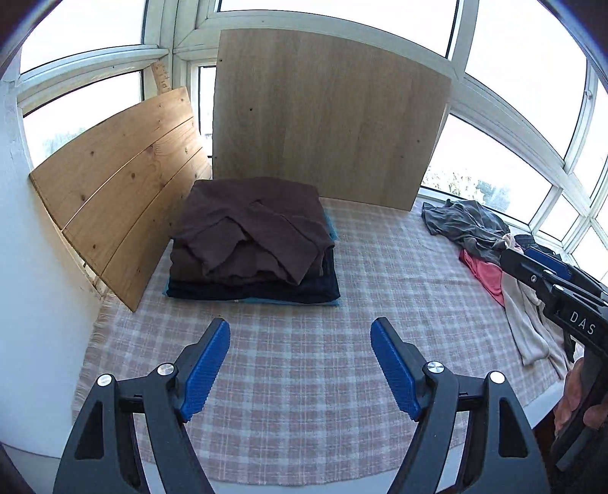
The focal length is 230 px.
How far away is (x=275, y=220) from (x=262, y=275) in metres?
0.09

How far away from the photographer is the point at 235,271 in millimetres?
310

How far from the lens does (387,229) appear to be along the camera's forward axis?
524mm

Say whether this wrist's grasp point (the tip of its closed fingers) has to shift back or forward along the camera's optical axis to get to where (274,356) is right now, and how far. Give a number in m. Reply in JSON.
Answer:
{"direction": "forward", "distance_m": 0.163}

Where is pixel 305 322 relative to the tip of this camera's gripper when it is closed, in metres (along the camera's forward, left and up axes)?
(0.207, -0.006, -0.062)

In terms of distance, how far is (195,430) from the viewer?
0.654ft

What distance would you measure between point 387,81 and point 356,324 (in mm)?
491

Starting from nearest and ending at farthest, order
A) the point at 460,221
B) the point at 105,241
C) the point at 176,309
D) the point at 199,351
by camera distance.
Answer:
the point at 199,351
the point at 105,241
the point at 176,309
the point at 460,221

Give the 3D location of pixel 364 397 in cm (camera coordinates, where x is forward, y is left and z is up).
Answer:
(26.7, -8.5, -18.9)

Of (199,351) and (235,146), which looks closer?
(199,351)

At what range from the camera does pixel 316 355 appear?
30.3 centimetres

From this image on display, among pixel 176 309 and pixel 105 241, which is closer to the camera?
pixel 105 241

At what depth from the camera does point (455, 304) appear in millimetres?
402

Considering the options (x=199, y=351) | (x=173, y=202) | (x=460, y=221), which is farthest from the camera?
(x=460, y=221)

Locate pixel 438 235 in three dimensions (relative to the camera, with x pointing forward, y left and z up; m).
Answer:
(0.552, -0.368, 0.057)

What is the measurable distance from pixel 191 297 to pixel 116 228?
0.15 meters

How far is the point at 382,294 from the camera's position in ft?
1.29

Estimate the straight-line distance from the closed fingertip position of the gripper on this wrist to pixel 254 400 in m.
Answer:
0.19

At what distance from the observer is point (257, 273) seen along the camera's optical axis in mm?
319

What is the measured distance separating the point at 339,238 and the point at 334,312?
174mm

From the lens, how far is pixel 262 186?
0.40m

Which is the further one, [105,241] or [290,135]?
[290,135]

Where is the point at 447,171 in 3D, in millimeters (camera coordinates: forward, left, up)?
(671, -515, 301)

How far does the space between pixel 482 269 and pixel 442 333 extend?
247mm

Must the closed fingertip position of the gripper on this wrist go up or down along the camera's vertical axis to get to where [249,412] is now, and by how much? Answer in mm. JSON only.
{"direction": "down", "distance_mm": 151}

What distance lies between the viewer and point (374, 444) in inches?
8.73

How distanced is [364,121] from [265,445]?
60.1cm
